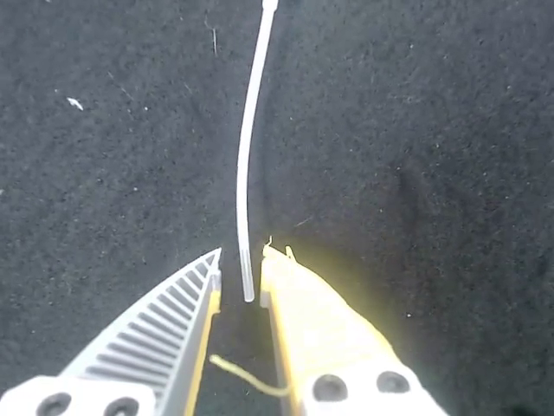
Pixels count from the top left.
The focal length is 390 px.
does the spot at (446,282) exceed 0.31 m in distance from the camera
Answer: nope
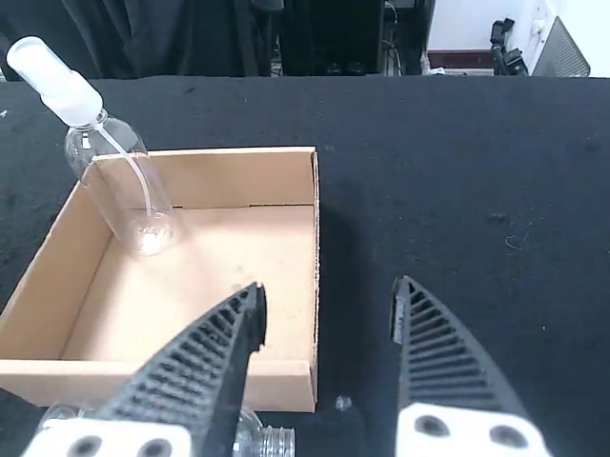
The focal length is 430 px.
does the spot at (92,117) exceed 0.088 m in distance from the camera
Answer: yep
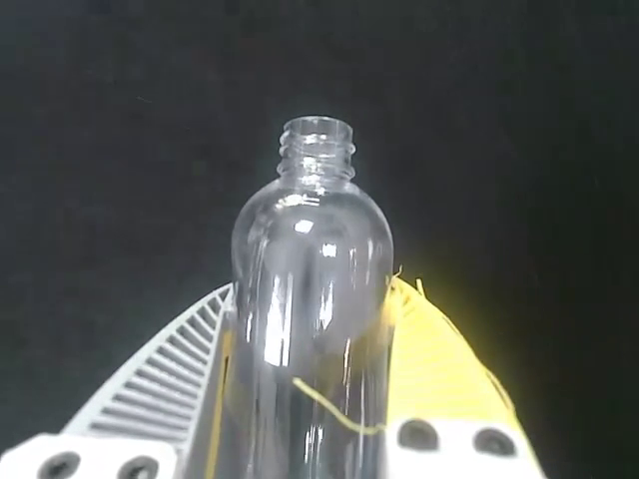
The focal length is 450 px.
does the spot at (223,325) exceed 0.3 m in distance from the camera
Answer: nope
